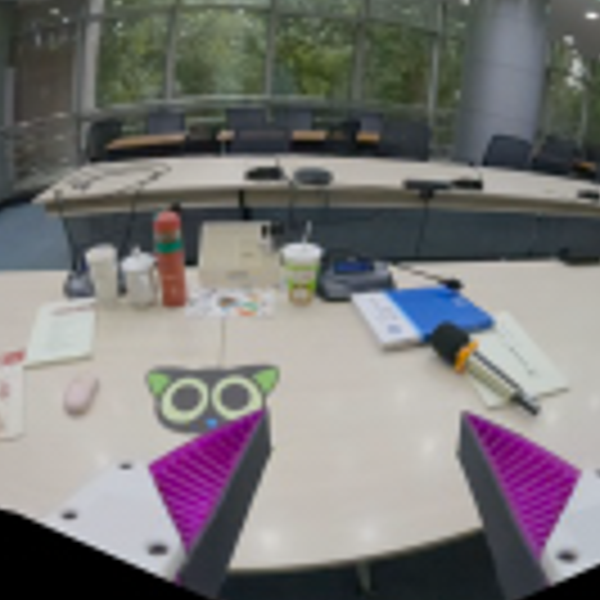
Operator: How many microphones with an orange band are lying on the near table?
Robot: One
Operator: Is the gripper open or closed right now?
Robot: The gripper is open.
Operator: Estimate the distance that separates the point at (399,137) and the large cream table seen at (358,390). No need to be exact.
Robot: ~3.2m
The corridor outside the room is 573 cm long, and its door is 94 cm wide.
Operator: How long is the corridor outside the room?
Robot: The corridor is 573 cm long.
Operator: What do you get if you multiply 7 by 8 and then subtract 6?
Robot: 50
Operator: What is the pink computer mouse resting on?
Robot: The near table
